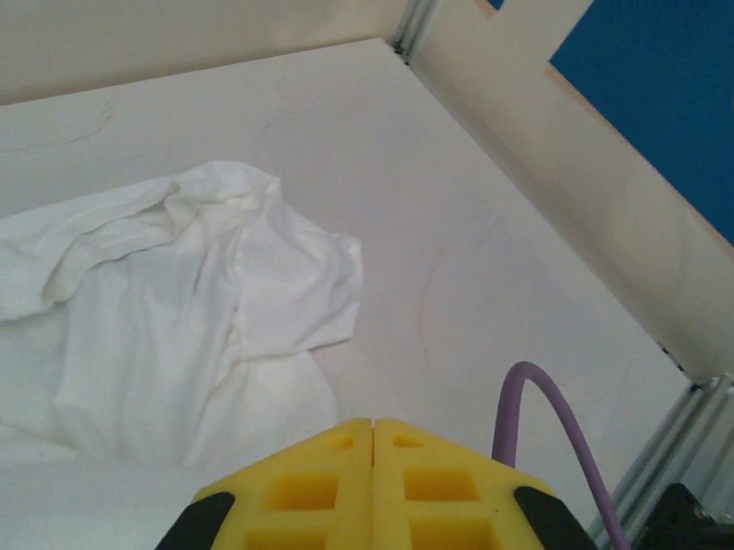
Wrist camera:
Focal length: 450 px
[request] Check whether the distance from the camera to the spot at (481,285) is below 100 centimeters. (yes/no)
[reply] yes
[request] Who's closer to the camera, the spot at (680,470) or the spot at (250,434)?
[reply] Pretty sure it's the spot at (250,434).
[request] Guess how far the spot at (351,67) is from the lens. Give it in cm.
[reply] Close to 69.2 centimeters.
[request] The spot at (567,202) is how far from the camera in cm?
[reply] Close to 70.1 centimeters.
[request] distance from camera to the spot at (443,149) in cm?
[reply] Estimated at 66.6 centimeters.
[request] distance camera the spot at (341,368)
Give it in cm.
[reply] Maybe 45.0 centimeters.
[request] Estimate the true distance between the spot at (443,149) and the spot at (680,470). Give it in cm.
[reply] It's about 50.6 centimeters.
